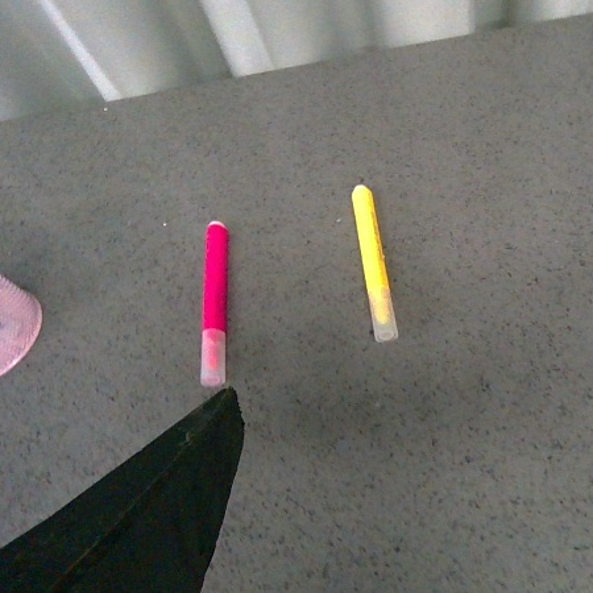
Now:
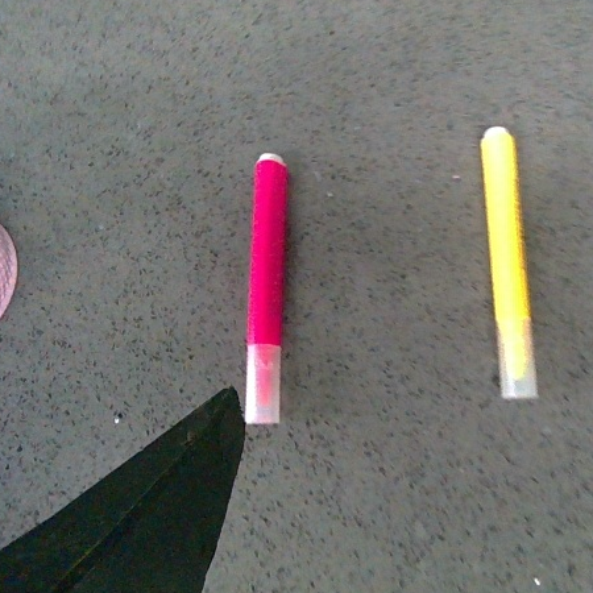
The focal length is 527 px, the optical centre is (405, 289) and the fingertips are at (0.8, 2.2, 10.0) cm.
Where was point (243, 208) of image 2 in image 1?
[199, 258]
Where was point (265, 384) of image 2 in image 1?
[214, 355]
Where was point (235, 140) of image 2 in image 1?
[193, 221]
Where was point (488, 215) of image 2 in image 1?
[358, 235]
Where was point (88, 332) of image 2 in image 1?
[91, 350]
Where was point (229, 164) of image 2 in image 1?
[190, 235]
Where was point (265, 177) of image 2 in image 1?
[213, 234]
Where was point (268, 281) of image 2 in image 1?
[216, 294]
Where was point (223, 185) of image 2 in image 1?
[185, 248]
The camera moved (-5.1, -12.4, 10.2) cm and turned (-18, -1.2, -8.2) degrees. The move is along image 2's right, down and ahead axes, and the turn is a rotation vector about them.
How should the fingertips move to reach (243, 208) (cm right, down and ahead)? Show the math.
Same point in image 1: (199, 258)
Lens distortion: small
Corrected for the turn = (199, 258) rotated by (18, 1.2, 8.2) degrees = (215, 53)
Disparity in y = 53 − 208 = -155 px
Pixels from centre = 53 − 289 = -236 px
Depth = (focal length × move down − pixels from centre × move ahead) ÷ disparity = (527 × (-12.4) − (-236) × 10.2) ÷ (-155) = (-6534.8 − (-2407.2)) ÷ (-155) = -4127.6 ÷ (-155) = 26.6 cm
Right of the camera = (x − centre x) × depth ÷ focal length = (243 − 405) × 26.6 ÷ 527 = -8.2 cm
Down from the camera = (y − centre y) × depth ÷ focal length = (208 − 289) × 26.6 ÷ 527 = -4.1 cm
Offset = (right, down, depth) − fingertips = (-8.2, -4.1, 26.6) − (0.8, 2.2, 10.0) = (-9.0, -6.3, 16.6) cm
If I closed now, would that point be between the fingertips? no
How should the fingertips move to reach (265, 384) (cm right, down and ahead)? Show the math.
Same point in image 1: (214, 355)
Lens distortion: small
Corrected for the turn = (214, 355) rotated by (18, 1.2, 8.2) degrees = (228, 161)
Disparity in y = 161 − 384 = -223 px
Pixels from centre = 161 − 289 = -128 px
Depth = (focal length × move down − pixels from centre × move ahead) ÷ disparity = (527 × (-12.4) − (-128) × 10.2) ÷ (-223) = (-6534.8 − (-1305.6)) ÷ (-223) = -5229.2 ÷ (-223) = 23.4 cm
Right of the camera = (x − centre x) × depth ÷ focal length = (265 − 405) × 23.4 ÷ 527 = -6.2 cm
Down from the camera = (y − centre y) × depth ÷ focal length = (384 − 289) × 23.4 ÷ 527 = 4.2 cm
Offset = (right, down, depth) − fingertips = (-6.2, 4.2, 23.4) − (0.8, 2.2, 10.0) = (-7.0, 2.0, 13.4) cm
If I closed now, would that point be between the fingertips? no
